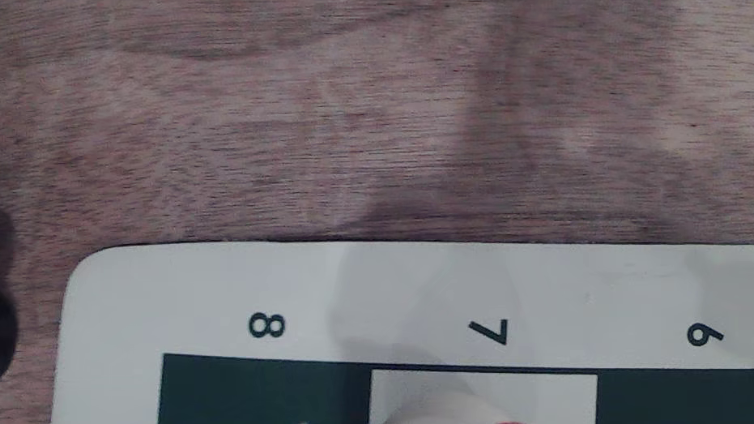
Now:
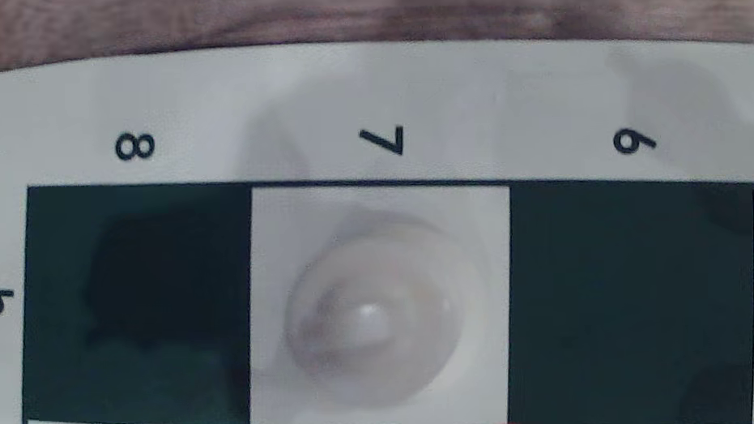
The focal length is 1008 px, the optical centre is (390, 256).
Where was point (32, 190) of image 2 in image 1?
[168, 358]
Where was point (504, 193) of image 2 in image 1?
[592, 380]
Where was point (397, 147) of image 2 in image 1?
[501, 337]
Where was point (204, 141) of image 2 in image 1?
[330, 324]
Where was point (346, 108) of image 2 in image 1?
[458, 300]
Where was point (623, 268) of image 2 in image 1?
out of view
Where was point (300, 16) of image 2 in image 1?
[418, 216]
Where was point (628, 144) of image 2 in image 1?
[699, 337]
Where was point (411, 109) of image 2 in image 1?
[515, 303]
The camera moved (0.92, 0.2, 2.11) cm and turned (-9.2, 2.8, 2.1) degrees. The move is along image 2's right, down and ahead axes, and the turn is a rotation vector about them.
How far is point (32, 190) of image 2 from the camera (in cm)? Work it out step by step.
In image 1: (168, 358)
Lens distortion: too large to triangulate
Depth ≈ 15.0 cm
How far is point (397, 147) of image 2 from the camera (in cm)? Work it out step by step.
In image 1: (501, 337)
Lens distortion: small
Without the rotation = (501, 337) rotated by (9.2, -2.8, -2.1) degrees = (451, 172)
Shift in x = 451 - 397 = 54 px
Pixels from centre = 451 - 390 = 61 px
Depth = (focal length · move right - pixels from centre · move ahead) / shift = (1008 · 0.92 - 61 · 2.11) / 54 = (927.36 - 128.71) / 54 = 798.65 / 54 = 14.8 cm
